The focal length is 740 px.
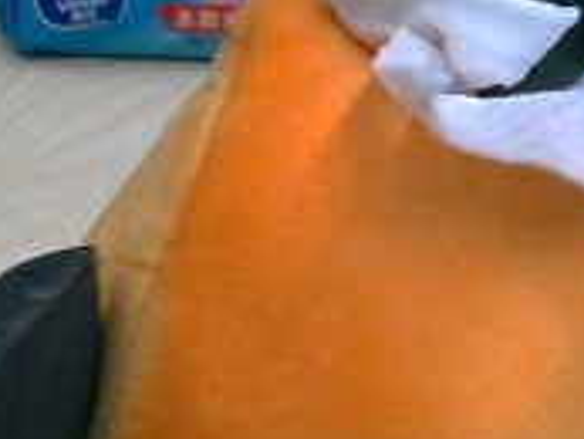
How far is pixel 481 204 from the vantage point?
87 mm

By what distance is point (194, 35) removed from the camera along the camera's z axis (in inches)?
12.56

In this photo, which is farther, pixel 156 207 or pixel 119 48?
pixel 119 48

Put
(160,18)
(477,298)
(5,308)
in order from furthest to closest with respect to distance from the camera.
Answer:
(160,18) → (477,298) → (5,308)

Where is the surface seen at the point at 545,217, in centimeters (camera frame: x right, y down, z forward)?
(3.1, 0.0, 8.8)

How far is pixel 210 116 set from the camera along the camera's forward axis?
0.104 m

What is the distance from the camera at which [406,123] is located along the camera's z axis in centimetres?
8.9

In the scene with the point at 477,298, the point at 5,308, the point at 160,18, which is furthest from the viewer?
the point at 160,18

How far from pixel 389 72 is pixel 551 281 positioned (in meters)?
0.035

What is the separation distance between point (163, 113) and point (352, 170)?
0.229 meters

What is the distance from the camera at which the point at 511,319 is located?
0.095m

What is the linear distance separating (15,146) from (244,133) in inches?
8.23

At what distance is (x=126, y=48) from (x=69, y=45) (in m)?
0.024

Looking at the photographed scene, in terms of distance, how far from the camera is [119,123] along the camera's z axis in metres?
0.296

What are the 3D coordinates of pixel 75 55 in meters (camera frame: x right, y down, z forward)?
(-0.094, -0.072, 0.326)

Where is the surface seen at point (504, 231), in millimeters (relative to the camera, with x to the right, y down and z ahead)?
(25, 1, 86)

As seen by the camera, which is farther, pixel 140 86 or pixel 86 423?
pixel 140 86

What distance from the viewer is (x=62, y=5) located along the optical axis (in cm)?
30.2

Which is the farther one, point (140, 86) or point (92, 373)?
point (140, 86)

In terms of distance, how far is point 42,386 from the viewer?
73 millimetres

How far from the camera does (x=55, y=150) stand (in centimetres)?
28.1

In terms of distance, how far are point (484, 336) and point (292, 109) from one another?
3.9cm
